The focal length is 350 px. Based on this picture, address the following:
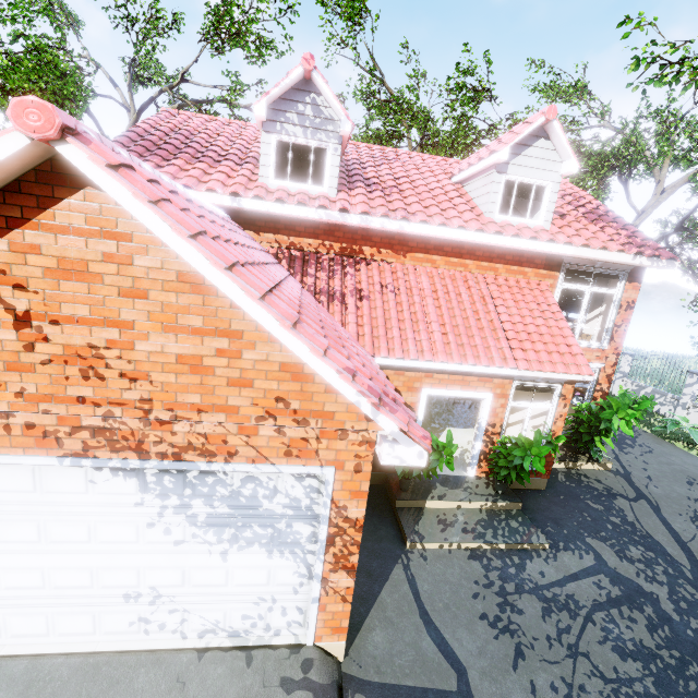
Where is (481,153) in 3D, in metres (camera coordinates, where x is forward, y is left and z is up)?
(10.18, -3.87, 5.71)

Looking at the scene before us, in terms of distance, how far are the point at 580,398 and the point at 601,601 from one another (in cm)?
703

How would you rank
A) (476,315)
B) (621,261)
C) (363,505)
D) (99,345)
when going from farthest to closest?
(621,261) > (476,315) > (363,505) > (99,345)

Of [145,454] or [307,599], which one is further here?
[307,599]

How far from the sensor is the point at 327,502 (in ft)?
13.1

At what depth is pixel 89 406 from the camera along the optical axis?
3.44 metres

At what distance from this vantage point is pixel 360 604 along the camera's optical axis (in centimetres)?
547

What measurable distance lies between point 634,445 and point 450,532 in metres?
10.3

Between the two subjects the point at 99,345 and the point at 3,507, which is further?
the point at 3,507

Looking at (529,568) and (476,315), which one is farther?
(476,315)

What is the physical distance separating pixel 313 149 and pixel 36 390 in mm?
7922

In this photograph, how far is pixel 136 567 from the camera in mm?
4051

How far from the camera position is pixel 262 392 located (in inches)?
143

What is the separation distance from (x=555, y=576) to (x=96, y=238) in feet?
28.5

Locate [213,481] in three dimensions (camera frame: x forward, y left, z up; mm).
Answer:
(3912, 1522, -1485)

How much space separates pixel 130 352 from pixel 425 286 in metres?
7.22

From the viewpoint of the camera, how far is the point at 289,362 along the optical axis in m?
3.58

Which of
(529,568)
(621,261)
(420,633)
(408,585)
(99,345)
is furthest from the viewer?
(621,261)

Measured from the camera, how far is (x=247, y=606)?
4.37 metres

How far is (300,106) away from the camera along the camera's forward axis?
8.27 meters

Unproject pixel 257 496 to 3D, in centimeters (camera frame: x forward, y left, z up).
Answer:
(403, 105, -171)

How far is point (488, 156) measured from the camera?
9273 mm

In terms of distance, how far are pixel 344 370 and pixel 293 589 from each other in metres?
3.04
